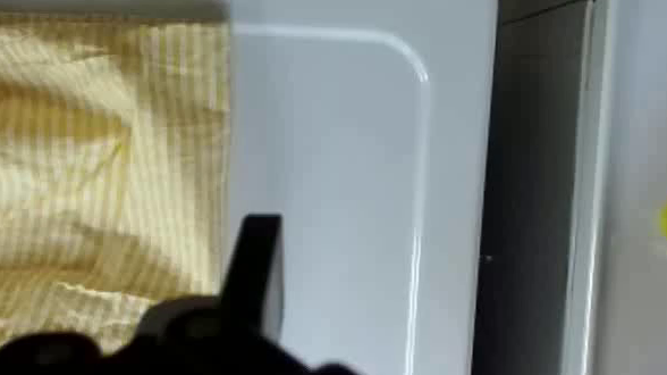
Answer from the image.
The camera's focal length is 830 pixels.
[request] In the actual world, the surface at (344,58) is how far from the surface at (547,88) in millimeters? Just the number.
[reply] 206
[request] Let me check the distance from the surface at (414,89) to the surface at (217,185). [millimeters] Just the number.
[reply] 132
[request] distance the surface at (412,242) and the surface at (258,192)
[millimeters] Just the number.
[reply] 100
